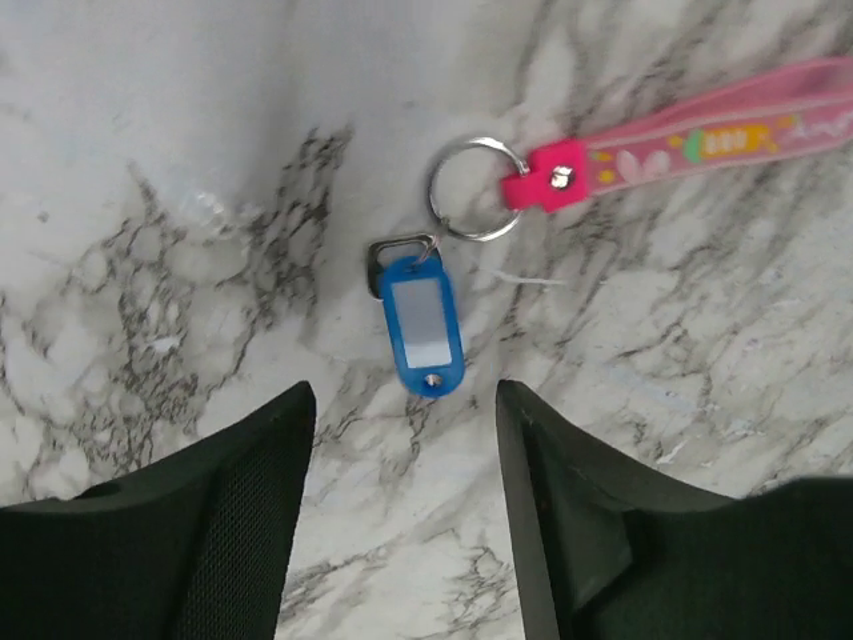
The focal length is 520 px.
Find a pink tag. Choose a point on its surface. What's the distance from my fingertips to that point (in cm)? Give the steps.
Where the fingertips would meet: pixel (405, 392), depth ≈ 14.9 cm
Pink tag: pixel (789, 112), depth ≈ 15.4 cm
Forward = object depth − fingertip depth = 15.4 − 14.9 = 0.5 cm
Right of the fingertips ≈ 11.4 cm
Down from the fingertips ≈ -8.2 cm
Total distance = √(forward² + right² + down²) = √(0.5² + 11.4² + (-8.2)²) = 14.1 cm
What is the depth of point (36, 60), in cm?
12.0
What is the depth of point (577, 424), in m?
0.224
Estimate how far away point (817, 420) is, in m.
0.252
